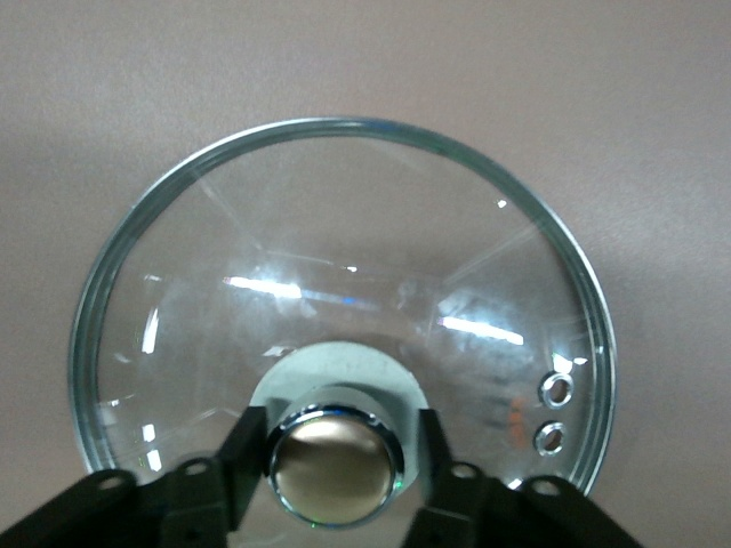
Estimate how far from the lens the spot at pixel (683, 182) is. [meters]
It's about 0.189 m away.
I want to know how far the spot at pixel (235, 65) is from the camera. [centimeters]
Roughly 18.2 cm.
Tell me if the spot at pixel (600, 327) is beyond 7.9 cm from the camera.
yes
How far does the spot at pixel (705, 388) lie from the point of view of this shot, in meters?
Maybe 0.203 m.
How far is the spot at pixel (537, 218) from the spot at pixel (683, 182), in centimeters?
~6.5 cm
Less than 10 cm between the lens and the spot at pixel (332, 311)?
no
